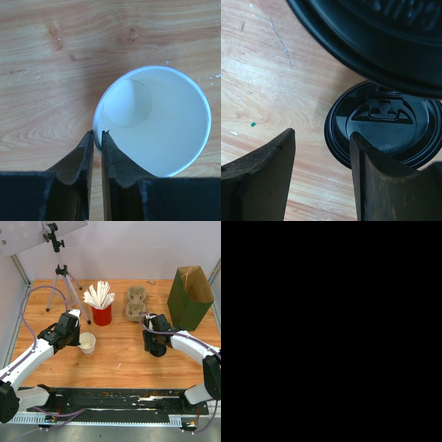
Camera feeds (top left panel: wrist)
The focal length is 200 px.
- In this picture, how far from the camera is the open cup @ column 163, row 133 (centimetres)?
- I'd say 19.2 cm.
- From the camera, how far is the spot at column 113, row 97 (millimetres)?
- Roughly 227 mm.
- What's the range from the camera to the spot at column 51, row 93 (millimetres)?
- It's roughly 244 mm from the lens.
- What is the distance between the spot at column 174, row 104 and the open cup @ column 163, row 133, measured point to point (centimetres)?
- About 2.9 cm apart.
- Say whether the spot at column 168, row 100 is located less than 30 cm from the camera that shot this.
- yes
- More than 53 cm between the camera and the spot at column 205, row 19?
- no
